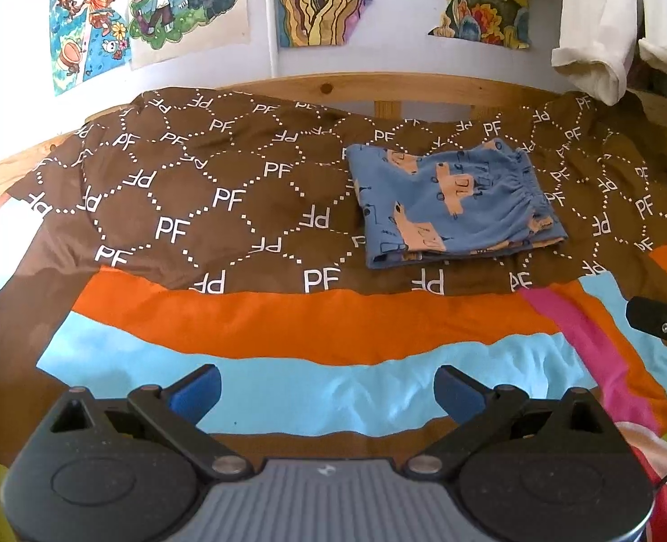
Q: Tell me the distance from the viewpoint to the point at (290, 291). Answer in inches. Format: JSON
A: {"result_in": 11.1}
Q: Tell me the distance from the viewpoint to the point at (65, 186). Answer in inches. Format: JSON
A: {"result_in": 10.2}
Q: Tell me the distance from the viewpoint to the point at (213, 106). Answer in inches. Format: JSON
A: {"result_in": 17.0}
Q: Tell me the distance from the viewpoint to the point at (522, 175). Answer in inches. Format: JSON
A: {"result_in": 12.5}
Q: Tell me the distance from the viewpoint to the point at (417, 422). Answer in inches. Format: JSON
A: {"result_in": 7.1}
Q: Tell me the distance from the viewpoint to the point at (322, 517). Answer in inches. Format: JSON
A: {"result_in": 1.7}
